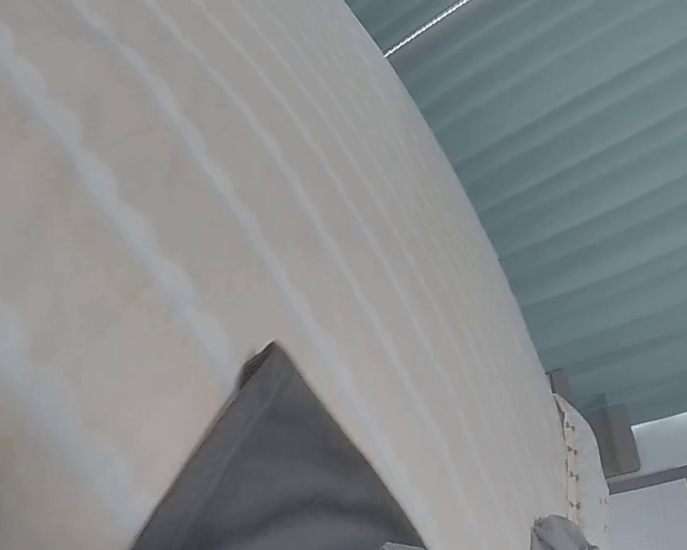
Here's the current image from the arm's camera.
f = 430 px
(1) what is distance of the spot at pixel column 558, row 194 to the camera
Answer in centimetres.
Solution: 151.4cm
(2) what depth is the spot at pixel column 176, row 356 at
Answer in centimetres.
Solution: 16.2cm
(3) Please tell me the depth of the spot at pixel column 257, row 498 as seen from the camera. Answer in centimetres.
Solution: 16.0cm
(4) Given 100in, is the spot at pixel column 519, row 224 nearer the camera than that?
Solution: Yes
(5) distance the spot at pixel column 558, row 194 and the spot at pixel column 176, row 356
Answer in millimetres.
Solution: 1603mm
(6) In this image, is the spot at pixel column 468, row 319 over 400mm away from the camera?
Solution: Yes
